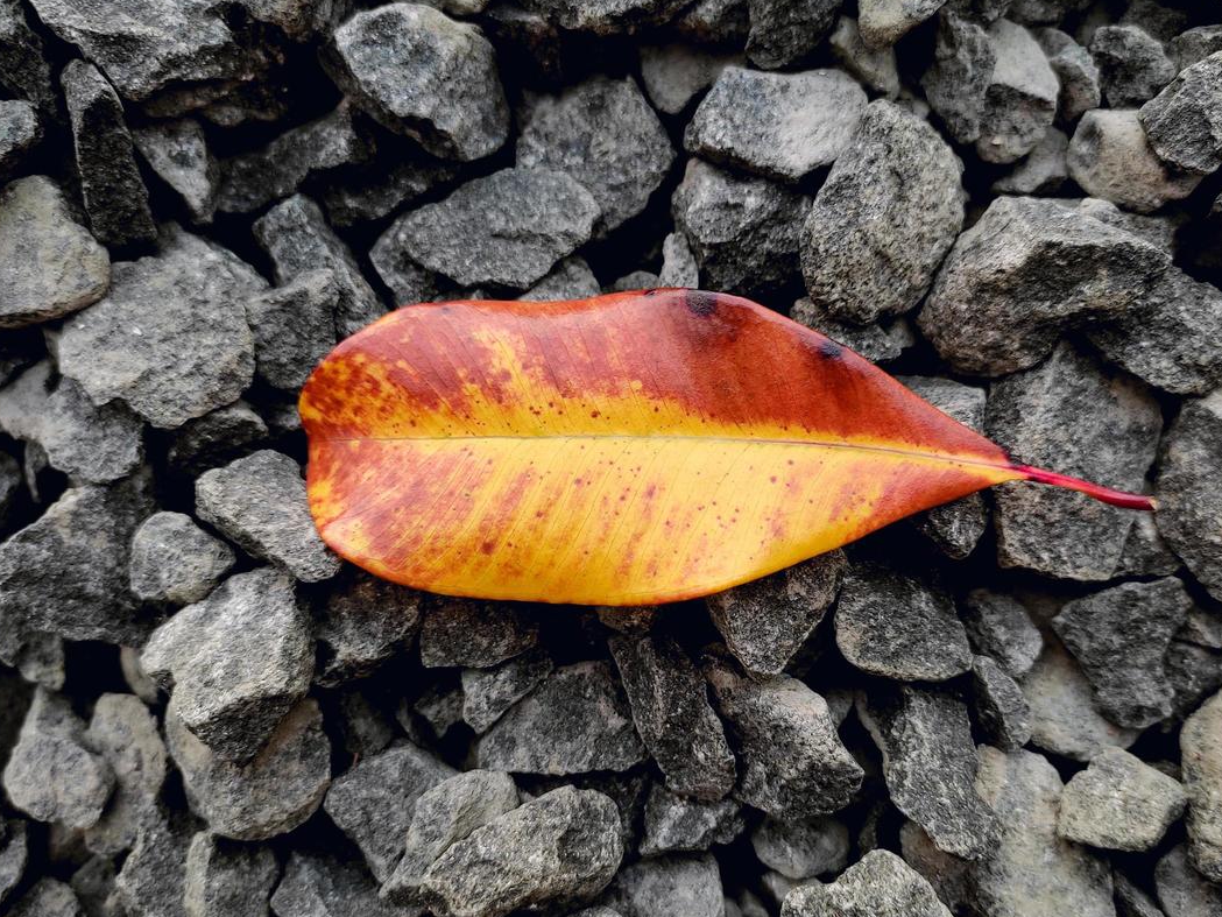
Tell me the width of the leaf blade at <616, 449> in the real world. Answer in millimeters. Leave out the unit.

39

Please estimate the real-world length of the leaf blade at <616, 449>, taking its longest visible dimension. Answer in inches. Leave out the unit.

3.5

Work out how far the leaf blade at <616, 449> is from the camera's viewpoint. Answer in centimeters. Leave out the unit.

13.5

